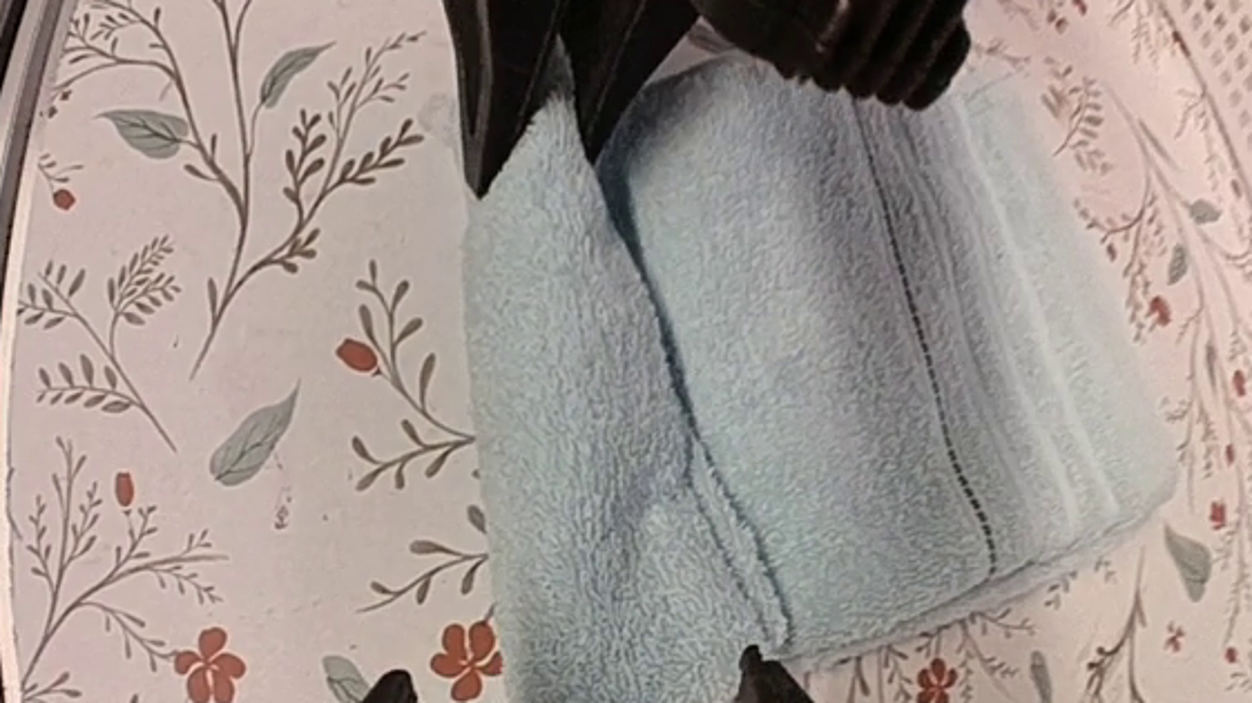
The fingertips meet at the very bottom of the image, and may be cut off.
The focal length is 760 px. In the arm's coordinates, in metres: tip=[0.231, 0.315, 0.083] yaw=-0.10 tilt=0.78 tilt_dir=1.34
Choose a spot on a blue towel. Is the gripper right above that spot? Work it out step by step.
Blue towel: pixel (809, 393)
Spot straight below the gripper: (555, 666)
Error right in the image: about 0.066 m
Error up in the image: about 0.058 m
Image right, in the arm's axes = (cos(yaw), sin(yaw)) = (cos(-0.10), sin(-0.10)) = (0.995, -0.100)
Image up, in the arm's axes = (-sin(yaw), cos(yaw)) = (0.100, 0.995)
Move = error right * image right + error up * image up = 0.066 * (0.995, -0.100) + 0.058 * (0.100, 0.995) = (0.071, 0.051) m
New position = tip + move = (0.231, 0.315) + (0.071, 0.051) = (0.302, 0.366) m
Length of the move = sqrt(0.071^2 + 0.051^2) = 0.087 m
Lined up (within 0.02 m)? 0.087 >= 0.02, so no
